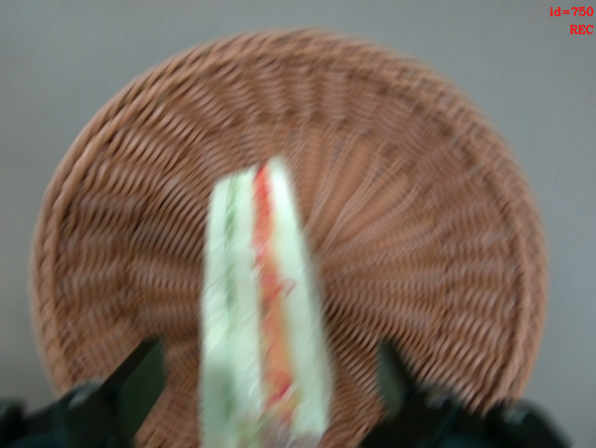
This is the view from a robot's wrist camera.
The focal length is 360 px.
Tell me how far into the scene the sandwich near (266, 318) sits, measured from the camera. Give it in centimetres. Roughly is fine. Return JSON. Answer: {"result_cm": 16}
